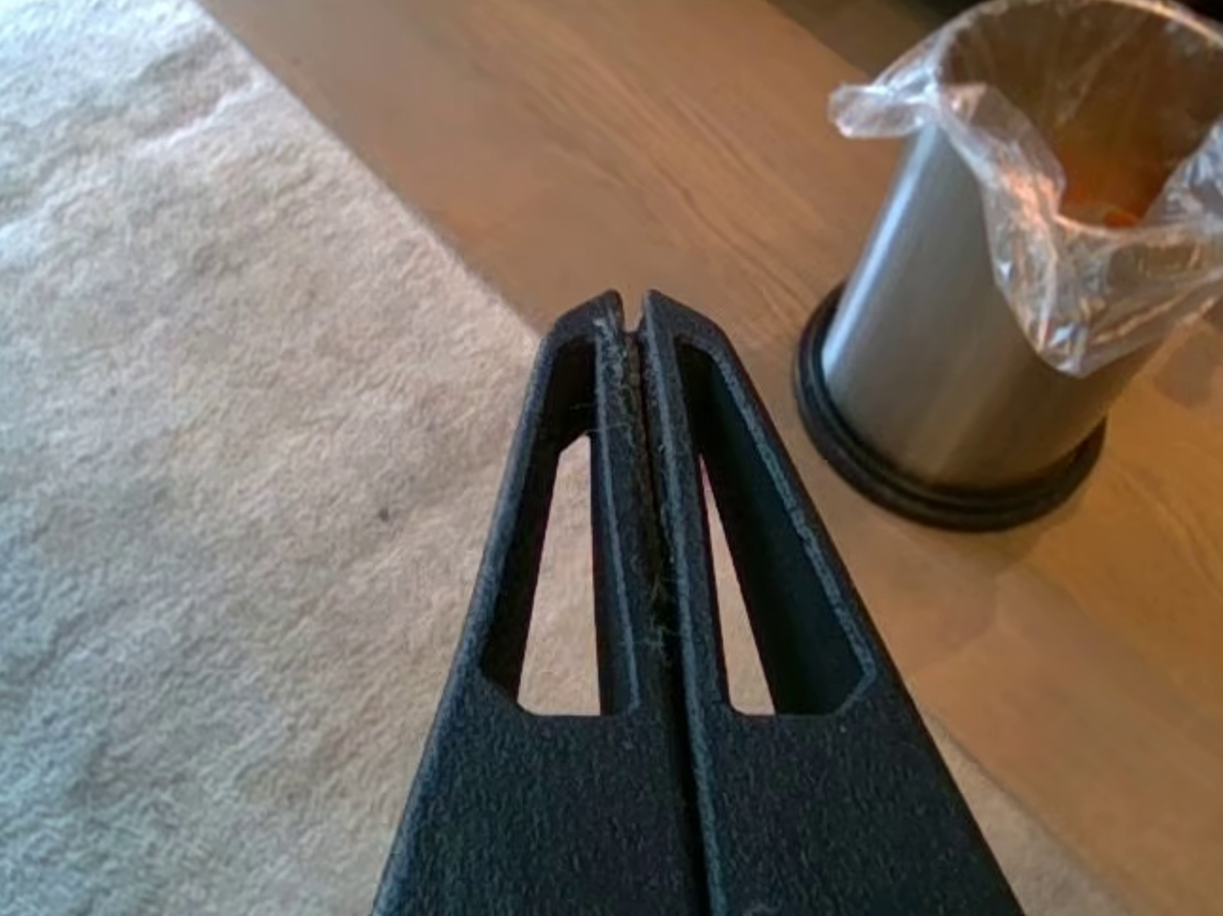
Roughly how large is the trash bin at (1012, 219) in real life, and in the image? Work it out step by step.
Physical span ≈ 36.7 cm
Edge pixels: (825, 455), (1181, 8)
Span in pixels = √((1181 − 825)² + (455 − 8)²) = 571 px
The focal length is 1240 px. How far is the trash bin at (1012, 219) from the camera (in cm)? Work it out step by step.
Distance from the camera = focal length × physical span / span in pixels = 1240 × 36.7 / 571 = 79.7 cm
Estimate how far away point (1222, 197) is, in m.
0.624
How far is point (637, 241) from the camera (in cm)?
102.6
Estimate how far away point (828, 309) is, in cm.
96.0
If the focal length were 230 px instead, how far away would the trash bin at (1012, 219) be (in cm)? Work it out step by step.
Distance from the camera = focal length × physical span / span in pixels = 230 × 36.7 / 571 = 14.8 cm
